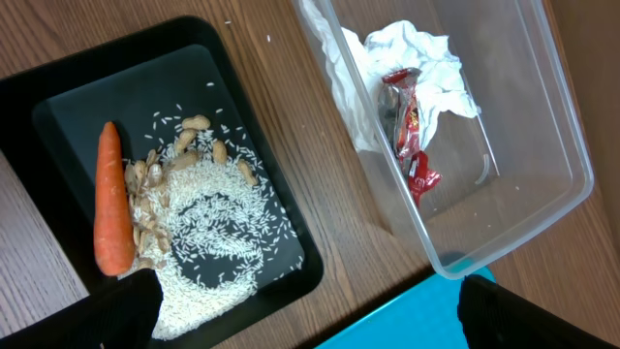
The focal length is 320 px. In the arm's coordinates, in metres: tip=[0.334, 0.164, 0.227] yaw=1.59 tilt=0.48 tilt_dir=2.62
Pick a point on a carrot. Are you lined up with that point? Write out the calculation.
Carrot: pixel (114, 248)
Spot straight below the gripper: (251, 198)
Offset right in the image ~ -0.118 m
Offset up in the image ~ -0.039 m
Image right, in the arm's axes = (cos(yaw), sin(yaw)) = (cos(1.59), sin(1.59)) = (-0.019, 1.000)
Image up, in the arm's axes = (-sin(yaw), cos(yaw)) = (-1.000, -0.019)
Move = offset right * image right + offset up * image up = -0.118 * (-0.019, 1.000) + (-0.039) * (-1.000, -0.019) = (0.041, -0.117) m
New position = tip + move = (0.334, 0.164) + (0.041, -0.117) = (0.375, 0.047) m
Length of the move = sqrt(0.041**2 + (-0.117)**2) = 0.124 m
Lined up (within 0.02 m)? 0.124 >= 0.02, so no
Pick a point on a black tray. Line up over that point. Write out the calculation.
Black tray: pixel (48, 95)
Spot straight below the gripper: (251, 198)
Offset right in the image ~ -0.175 m
Offset up in the image ~ 0.094 m
Image right, in the arm's axes = (cos(yaw), sin(yaw)) = (cos(1.59), sin(1.59)) = (-0.019, 1.000)
Image up, in the arm's axes = (-sin(yaw), cos(yaw)) = (-1.000, -0.019)
Move = offset right * image right + offset up * image up = -0.175 * (-0.019, 1.000) + 0.094 * (-1.000, -0.019) = (-0.091, -0.177) m
New position = tip + move = (0.334, 0.164) + (-0.091, -0.177) = (0.243, -0.013) m
Length of the move = sqrt((-0.091)**2 + (-0.177)**2) = 0.199 m
Lined up before moving (within 0.02 m)? 0.199 >= 0.02, so no
